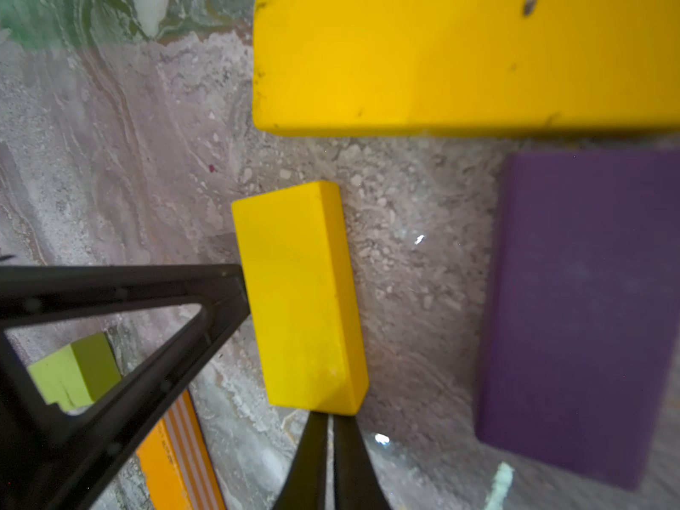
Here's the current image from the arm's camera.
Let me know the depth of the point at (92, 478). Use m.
~0.063 m
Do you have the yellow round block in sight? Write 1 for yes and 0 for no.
0
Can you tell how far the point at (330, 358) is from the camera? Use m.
~0.079 m
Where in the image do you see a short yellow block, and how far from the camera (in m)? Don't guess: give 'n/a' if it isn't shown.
(298, 300), 0.080 m
